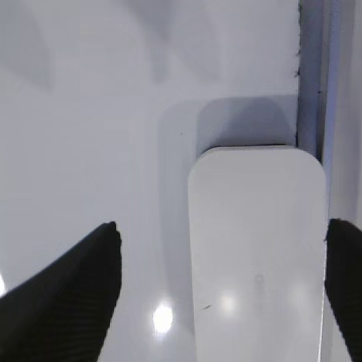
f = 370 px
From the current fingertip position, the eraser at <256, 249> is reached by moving 1.7 cm to the right, 3.5 cm down and 4.3 cm forward.
